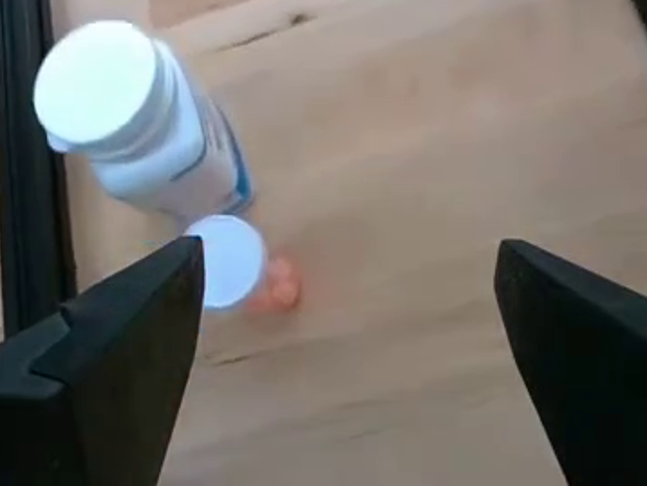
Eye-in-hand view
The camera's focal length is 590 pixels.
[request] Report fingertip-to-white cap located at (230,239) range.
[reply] 6.6 cm.
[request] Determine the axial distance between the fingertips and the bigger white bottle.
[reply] 6.0 cm.
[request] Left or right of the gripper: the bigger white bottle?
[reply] Left.
